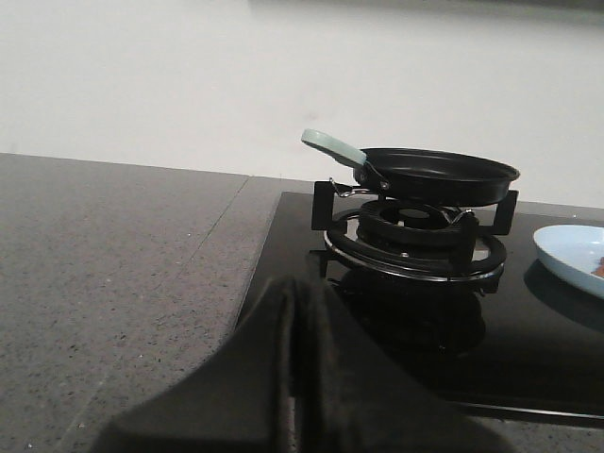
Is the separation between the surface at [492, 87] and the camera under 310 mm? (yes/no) No
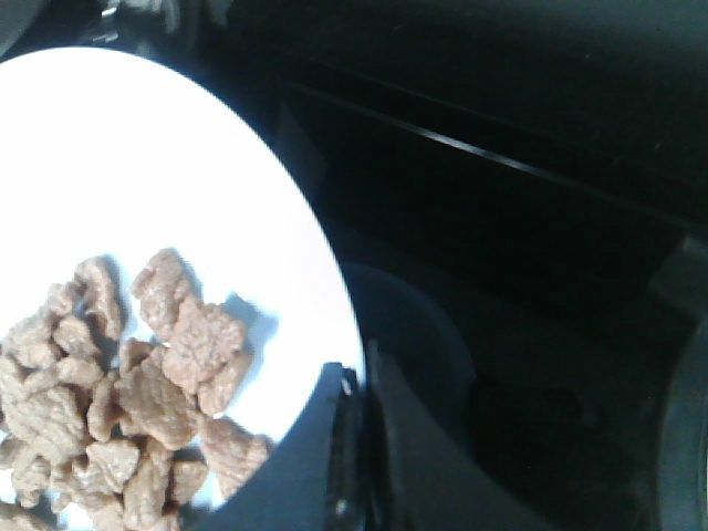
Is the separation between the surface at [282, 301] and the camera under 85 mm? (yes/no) No
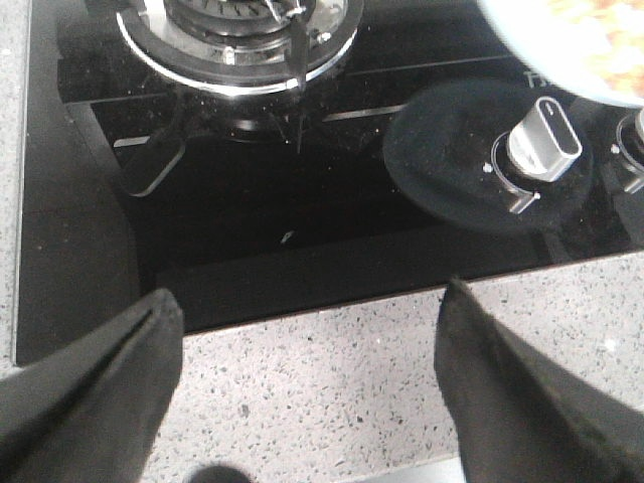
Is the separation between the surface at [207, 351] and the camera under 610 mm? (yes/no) Yes
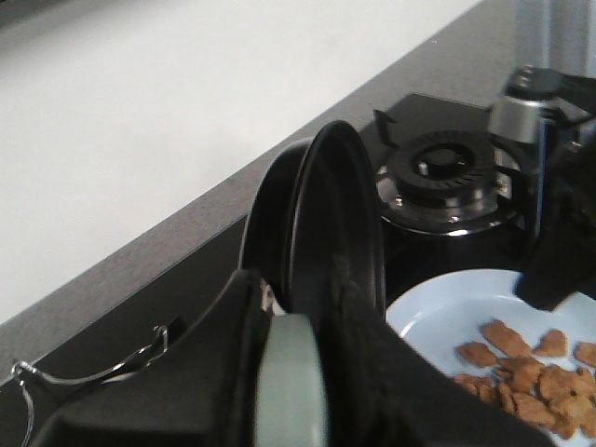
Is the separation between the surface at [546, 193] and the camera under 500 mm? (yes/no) Yes
